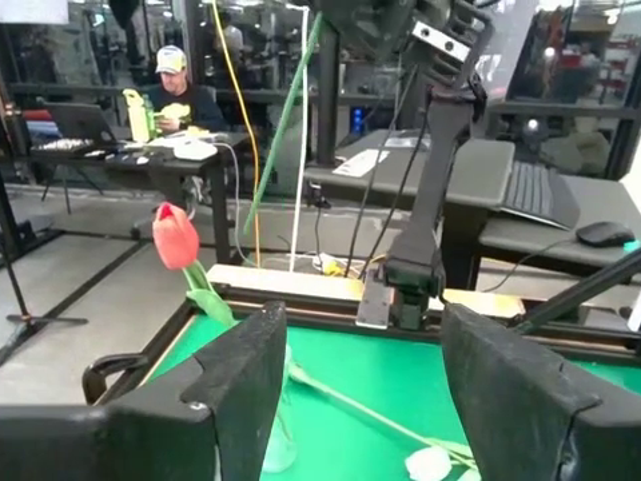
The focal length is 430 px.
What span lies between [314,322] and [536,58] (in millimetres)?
3257

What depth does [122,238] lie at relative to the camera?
2891 mm

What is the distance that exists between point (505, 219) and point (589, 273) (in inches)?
8.35

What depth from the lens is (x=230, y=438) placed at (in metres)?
0.061

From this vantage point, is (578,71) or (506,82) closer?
(506,82)

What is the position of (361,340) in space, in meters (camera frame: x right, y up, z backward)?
(0.064, -0.155, -0.673)

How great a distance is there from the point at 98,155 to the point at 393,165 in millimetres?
1463

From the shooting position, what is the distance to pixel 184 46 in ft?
9.831

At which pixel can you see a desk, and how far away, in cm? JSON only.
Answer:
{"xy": [170, 151], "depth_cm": 202.9}

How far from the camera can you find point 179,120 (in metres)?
2.642

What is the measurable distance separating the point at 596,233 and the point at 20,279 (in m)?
2.692

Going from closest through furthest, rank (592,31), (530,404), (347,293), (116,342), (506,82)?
(530,404) < (347,293) < (506,82) < (116,342) < (592,31)

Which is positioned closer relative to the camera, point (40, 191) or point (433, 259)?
point (433, 259)

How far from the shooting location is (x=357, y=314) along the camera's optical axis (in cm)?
72.0

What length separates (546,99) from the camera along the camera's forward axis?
3226 mm

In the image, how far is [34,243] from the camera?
2.728 meters

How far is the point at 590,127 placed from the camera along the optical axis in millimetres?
3226

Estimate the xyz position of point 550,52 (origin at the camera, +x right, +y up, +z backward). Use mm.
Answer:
(1676, 1365, -3103)
